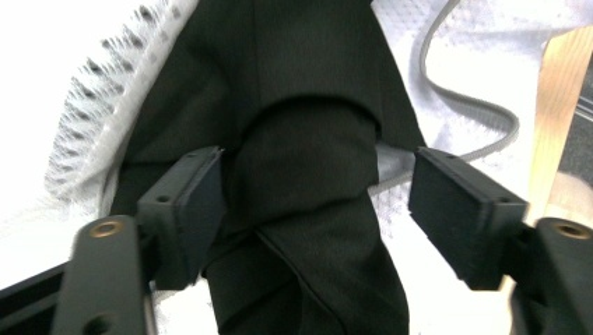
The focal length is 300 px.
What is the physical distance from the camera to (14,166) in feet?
0.50

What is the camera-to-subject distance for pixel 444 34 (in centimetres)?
21.6

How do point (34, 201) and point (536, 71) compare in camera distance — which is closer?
point (34, 201)

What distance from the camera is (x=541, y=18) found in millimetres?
218

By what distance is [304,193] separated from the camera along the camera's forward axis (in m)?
0.08

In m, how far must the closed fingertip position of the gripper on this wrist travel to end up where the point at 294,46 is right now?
0.04

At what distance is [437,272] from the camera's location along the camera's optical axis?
0.15m

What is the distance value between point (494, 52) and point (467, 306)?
171mm

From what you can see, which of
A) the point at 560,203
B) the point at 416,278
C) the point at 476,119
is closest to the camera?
the point at 416,278

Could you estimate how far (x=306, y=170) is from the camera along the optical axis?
0.278 feet

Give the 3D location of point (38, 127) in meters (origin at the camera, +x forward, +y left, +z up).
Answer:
(0.162, 0.138, 0.022)

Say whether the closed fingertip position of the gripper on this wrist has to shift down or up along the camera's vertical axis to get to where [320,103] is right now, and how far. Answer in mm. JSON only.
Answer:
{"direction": "up", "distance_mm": 21}

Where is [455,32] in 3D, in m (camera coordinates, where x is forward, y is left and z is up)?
(0.217, -0.114, 0.098)

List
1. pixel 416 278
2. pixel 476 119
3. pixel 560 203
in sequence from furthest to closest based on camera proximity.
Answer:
pixel 560 203 → pixel 476 119 → pixel 416 278

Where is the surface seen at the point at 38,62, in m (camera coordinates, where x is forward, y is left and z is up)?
(0.177, 0.152, 0.062)

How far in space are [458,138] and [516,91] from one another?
0.07 metres

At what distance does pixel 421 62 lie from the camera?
0.668 ft

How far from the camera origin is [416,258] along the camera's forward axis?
15.0 centimetres

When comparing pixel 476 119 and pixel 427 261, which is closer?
pixel 427 261

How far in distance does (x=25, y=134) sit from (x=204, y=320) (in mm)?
136

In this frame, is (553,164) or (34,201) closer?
(34,201)

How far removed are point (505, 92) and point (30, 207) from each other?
11.15 inches

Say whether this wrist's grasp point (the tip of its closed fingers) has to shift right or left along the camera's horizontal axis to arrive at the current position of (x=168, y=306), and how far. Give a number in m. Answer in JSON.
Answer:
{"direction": "left", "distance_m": 0.067}

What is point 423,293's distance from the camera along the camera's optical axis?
144 millimetres

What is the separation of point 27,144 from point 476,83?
0.27 metres

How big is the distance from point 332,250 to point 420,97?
0.492ft

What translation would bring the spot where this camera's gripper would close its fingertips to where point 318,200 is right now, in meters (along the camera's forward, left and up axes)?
(-0.030, 0.004, -0.007)
